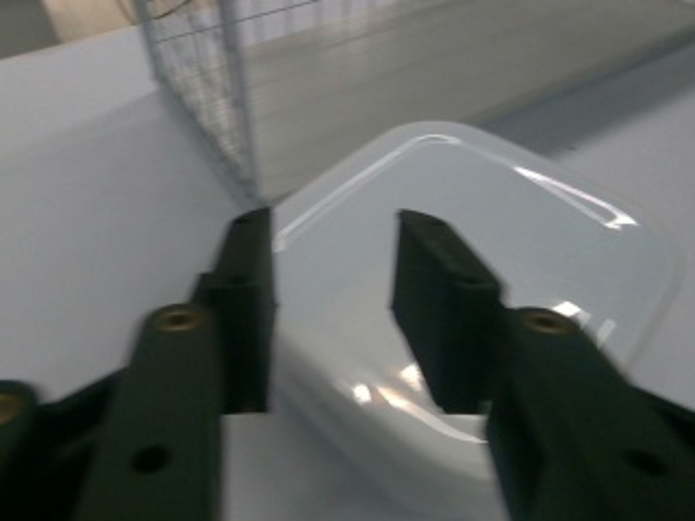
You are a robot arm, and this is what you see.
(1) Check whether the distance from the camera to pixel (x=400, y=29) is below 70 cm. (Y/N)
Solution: Y
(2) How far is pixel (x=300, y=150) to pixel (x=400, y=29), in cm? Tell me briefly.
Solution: They're about 16.0 cm apart.
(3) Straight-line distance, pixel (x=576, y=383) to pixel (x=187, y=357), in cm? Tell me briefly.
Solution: I'd say 5.3 cm.
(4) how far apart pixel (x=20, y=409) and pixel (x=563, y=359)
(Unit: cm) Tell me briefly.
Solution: It comes to 7.4 cm.
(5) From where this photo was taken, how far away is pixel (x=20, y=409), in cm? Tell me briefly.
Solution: About 5.6 cm.
